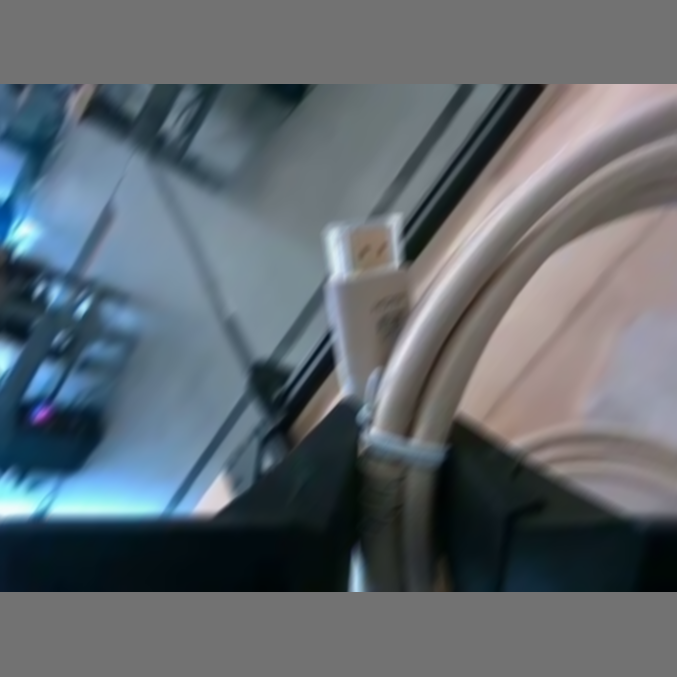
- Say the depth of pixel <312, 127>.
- 2.25 meters
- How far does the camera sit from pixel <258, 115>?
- 2.65 meters
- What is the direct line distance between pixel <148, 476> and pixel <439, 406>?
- 2.31 meters
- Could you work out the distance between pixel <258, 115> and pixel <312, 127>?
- 0.58 meters
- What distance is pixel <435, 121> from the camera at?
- 1.71 meters
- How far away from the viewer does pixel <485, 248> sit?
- 0.08 meters
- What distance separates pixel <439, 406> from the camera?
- 0.08 meters
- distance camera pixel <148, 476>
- 2.12 meters
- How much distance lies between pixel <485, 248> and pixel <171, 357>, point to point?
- 2.44 meters
